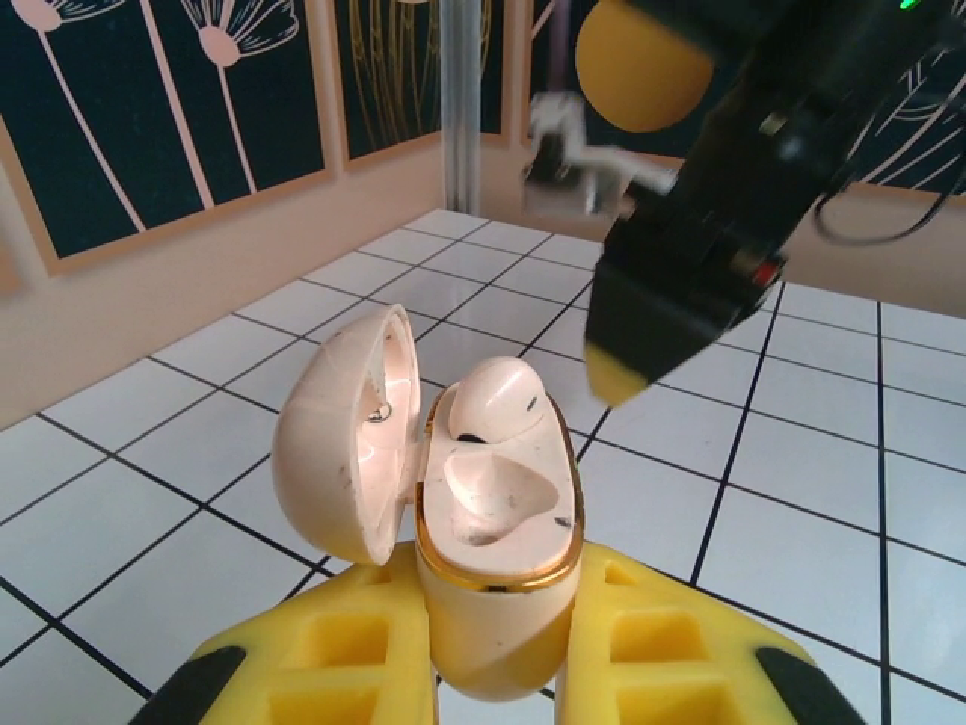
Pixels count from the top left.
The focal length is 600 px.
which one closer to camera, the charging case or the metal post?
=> the charging case
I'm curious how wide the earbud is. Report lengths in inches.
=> That'd be about 0.6in.
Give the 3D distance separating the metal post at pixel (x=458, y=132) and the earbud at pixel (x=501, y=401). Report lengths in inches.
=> 34.2in
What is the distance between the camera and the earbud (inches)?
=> Around 3.5in.
